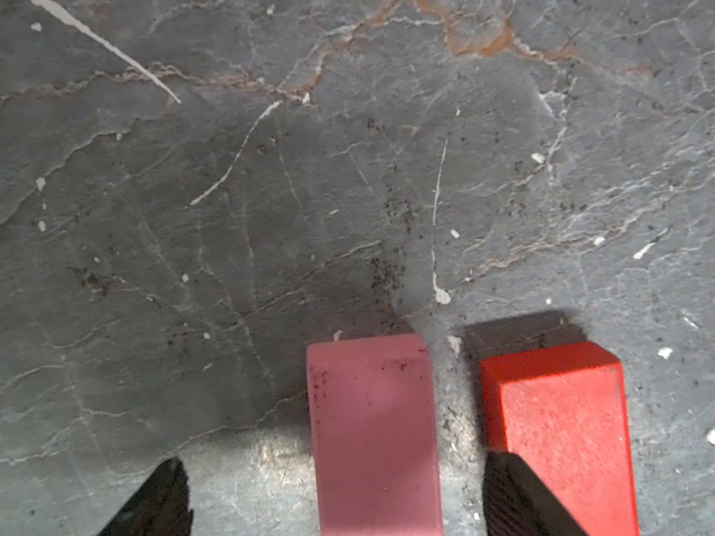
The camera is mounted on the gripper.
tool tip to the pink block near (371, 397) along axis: 0.7 inches.
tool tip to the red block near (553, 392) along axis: 0.7 inches.
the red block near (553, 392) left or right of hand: Right.
